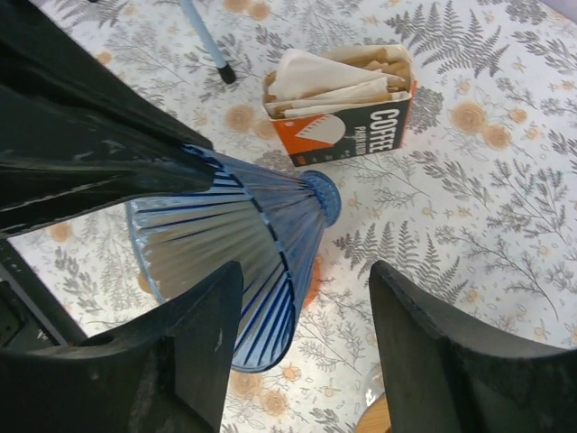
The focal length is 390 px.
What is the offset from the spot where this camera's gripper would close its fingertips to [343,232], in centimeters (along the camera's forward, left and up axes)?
(31.9, -6.1, 0.1)

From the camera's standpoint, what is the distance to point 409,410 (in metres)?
0.086

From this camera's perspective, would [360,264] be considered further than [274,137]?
No

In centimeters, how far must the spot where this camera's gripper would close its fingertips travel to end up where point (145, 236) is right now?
8.2

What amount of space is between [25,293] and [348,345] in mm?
430

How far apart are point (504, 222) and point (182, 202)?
1.292ft

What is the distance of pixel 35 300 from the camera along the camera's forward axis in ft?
1.723

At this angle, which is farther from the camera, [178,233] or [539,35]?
[539,35]

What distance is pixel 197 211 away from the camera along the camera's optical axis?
0.180m

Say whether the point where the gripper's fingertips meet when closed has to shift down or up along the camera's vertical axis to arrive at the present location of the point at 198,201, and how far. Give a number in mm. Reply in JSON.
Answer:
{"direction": "up", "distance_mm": 27}

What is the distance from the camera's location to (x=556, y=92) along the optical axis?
1.492 feet

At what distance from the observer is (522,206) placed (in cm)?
43.7

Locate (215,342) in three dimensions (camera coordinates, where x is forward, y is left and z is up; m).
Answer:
(0.102, 0.019, -0.033)

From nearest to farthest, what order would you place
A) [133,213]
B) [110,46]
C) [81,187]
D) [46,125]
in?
[46,125] < [81,187] < [133,213] < [110,46]

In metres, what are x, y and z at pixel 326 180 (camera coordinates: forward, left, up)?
(0.199, -0.020, 0.018)

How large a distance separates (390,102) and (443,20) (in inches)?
9.34

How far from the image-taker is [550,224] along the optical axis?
0.428m

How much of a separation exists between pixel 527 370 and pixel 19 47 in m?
0.117

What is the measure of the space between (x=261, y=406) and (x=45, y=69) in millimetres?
433

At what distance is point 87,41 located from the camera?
59.0cm

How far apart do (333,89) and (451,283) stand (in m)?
0.252

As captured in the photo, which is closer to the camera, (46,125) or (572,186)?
(46,125)

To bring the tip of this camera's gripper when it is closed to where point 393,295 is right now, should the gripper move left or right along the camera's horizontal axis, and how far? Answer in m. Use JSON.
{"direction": "right", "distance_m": 0.021}

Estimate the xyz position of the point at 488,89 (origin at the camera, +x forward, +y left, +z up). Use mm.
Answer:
(470, -247, 157)

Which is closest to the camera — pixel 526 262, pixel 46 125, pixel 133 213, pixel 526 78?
pixel 46 125

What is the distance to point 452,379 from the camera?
0.059 m

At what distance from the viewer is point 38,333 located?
515mm
